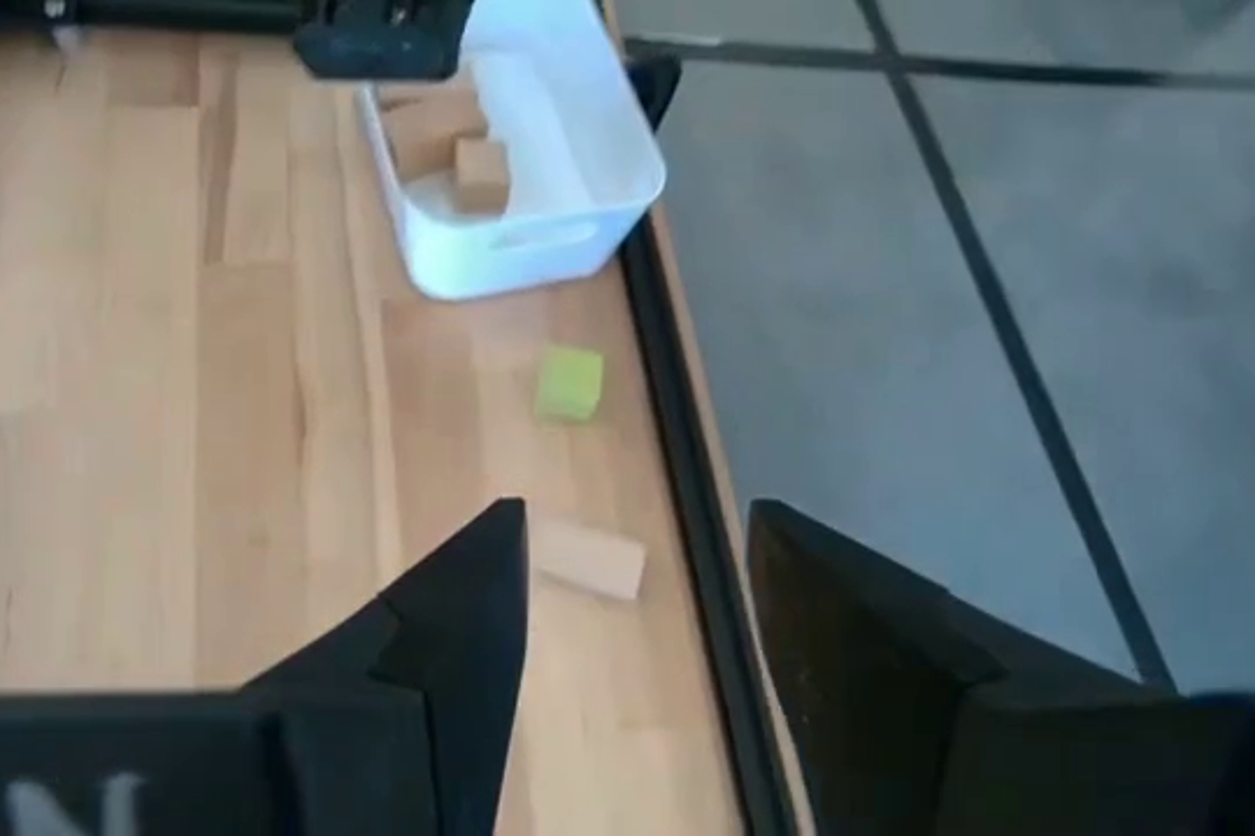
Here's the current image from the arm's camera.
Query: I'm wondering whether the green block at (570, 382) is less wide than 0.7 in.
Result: No
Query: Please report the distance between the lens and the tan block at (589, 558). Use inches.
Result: ~15 in
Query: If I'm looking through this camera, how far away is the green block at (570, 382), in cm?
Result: ~40 cm
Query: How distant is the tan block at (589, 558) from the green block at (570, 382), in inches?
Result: ~4 in
